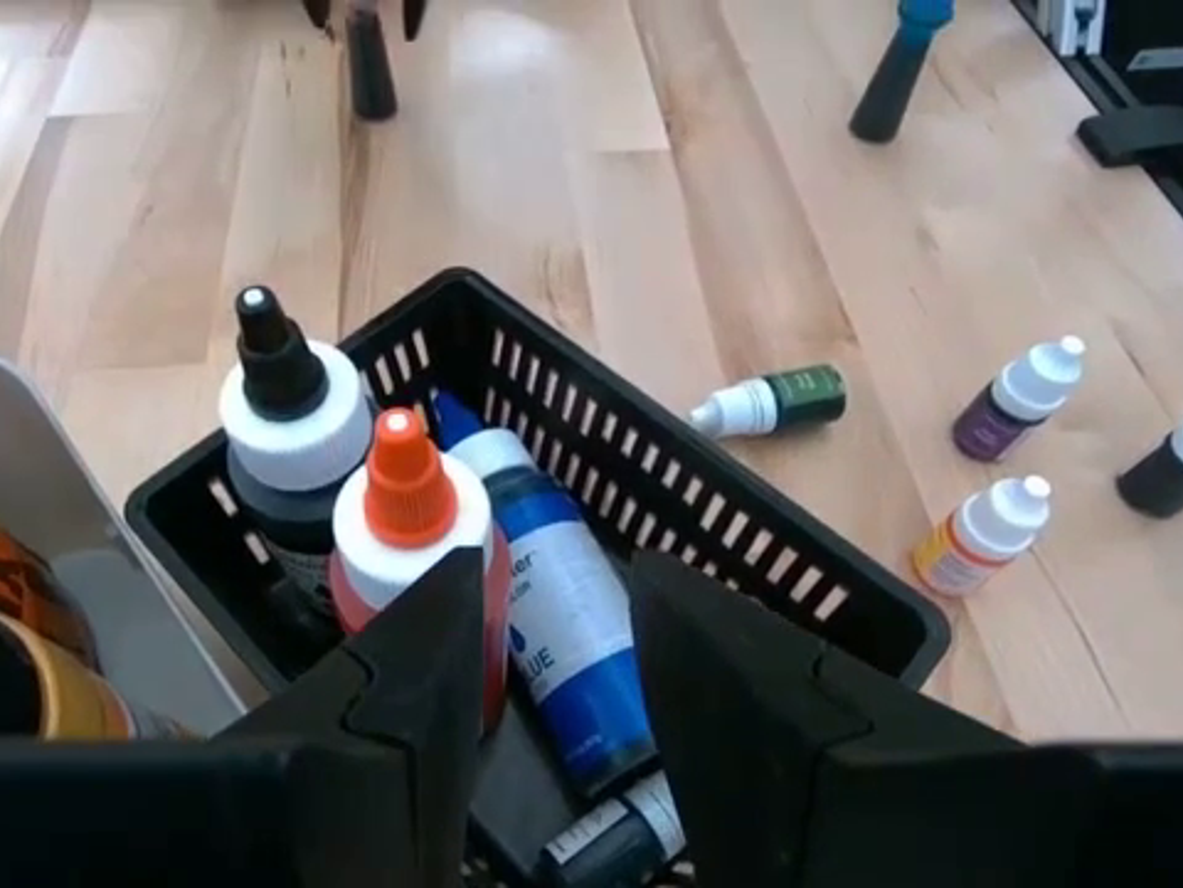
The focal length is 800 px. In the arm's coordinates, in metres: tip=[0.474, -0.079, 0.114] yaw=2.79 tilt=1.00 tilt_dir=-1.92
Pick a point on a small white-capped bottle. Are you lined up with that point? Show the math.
Small white-capped bottle: pixel (989, 529)
Spot straight below the gripper: (537, 802)
Gap right in the image ≈ 0.117 m
Gap up in the image ≈ 0.057 m
Image right, in the arm's axes = (cos(yaw), sin(yaw)) = (cos(2.79), sin(2.79)) = (-0.939, 0.344)
Image up, in the arm's axes = (-sin(yaw), cos(yaw)) = (-0.344, -0.939)
Move = gap right · image right + gap up · image up = 0.117 · (-0.939, 0.344) + 0.057 · (-0.344, -0.939) = (-0.129, -0.013) m
Goal = tip + move = (0.474, -0.079) + (-0.129, -0.013) = (0.345, -0.092) m
Distance to move = √((-0.129)² + (-0.013)²) = 0.130 m
Lined up (within 0.02 m)? 0.130 ≥ 0.02, so no
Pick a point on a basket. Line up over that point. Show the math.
Basket: pixel (671, 497)
Spot straight below the gripper: (537, 802)
Gap right in the image ≈ 0.036 m
Gap up in the image ≈ 0.065 m
Image right, in the arm's axes = (cos(yaw), sin(yaw)) = (cos(2.79), sin(2.79)) = (-0.939, 0.344)
Image up, in the arm's axes = (-sin(yaw), cos(yaw)) = (-0.344, -0.939)
Move = gap right · image right + gap up · image up = 0.036 · (-0.939, 0.344) + 0.065 · (-0.344, -0.939) = (-0.056, -0.049) m
Goal = tip + move = (0.474, -0.079) + (-0.056, -0.049) = (0.418, -0.128) m
Distance to move = √((-0.056)² + (-0.049)²) = 0.074 m
Already lined up (within 0.02 m)? 0.074 ≥ 0.02, so no
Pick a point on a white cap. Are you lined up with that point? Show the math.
White cap: pixel (1038, 378)
Spot straight below the gripper: (537, 802)
Gap right in the image ≈ 0.143 m
Gap up in the image ≈ 0.099 m
Image right, in the arm's axes = (cos(yaw), sin(yaw)) = (cos(2.79), sin(2.79)) = (-0.939, 0.344)
Image up, in the arm's axes = (-sin(yaw), cos(yaw)) = (-0.344, -0.939)
Move = gap right · image right + gap up · image up = 0.143 · (-0.939, 0.344) + 0.099 · (-0.344, -0.939) = (-0.168, -0.044) m
Goal = tip + move = (0.474, -0.079) + (-0.168, -0.044) = (0.306, -0.123) m
Distance to move = √((-0.168)² + (-0.044)²) = 0.174 m
Lined up (within 0.02 m)? 0.174 ≥ 0.02, so no
